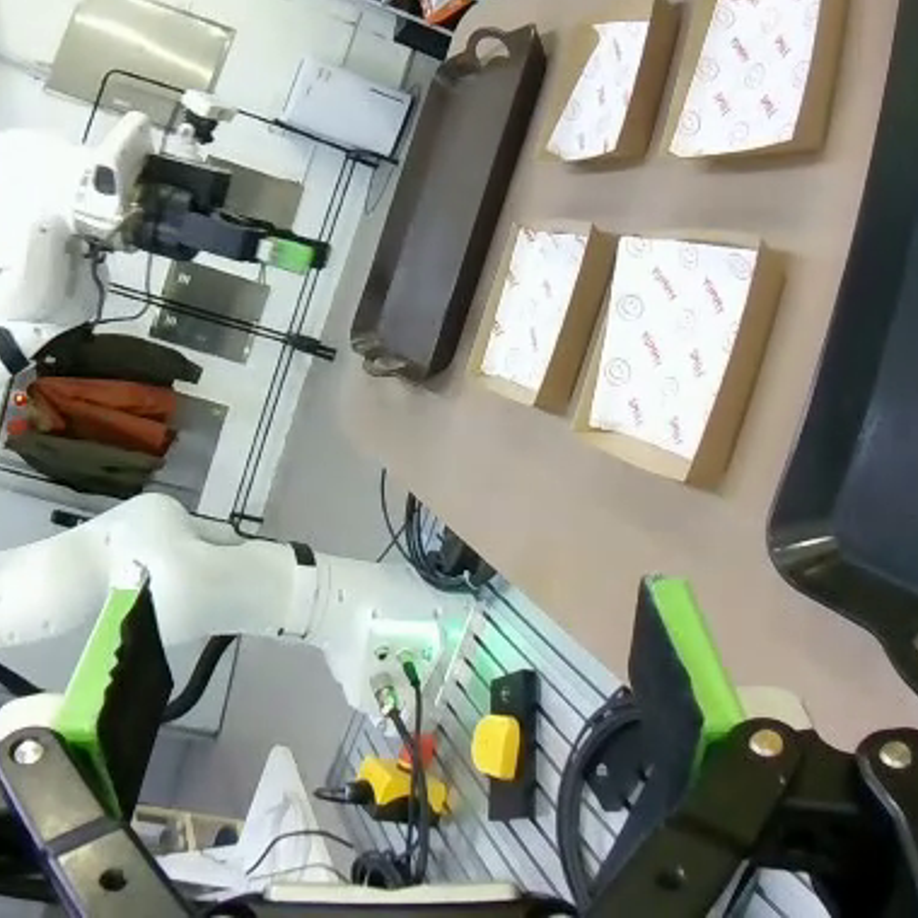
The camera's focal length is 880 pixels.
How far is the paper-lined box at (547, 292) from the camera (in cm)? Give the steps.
True size ≈ 14.8 cm
Opposite edges: (512, 400), (571, 223)
Size in the image = sqrt((571 - 512)^2 + (400 - 223)^2) = 187 px
Depth = focal length * true size / size in the image = 880 * 14.8 / 187 = 69.6 cm
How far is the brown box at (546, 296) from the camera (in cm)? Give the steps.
True size ≈ 15.0 cm
Opposite edges: (512, 401), (571, 222)
Size in the image = sqrt((571 - 512)^2 + (401 - 222)^2) = 188 px
Depth = focal length * true size / size in the image = 880 * 15.0 / 188 = 70.2 cm
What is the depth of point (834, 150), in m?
0.446
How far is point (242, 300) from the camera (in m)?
4.230
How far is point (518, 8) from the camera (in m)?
0.952
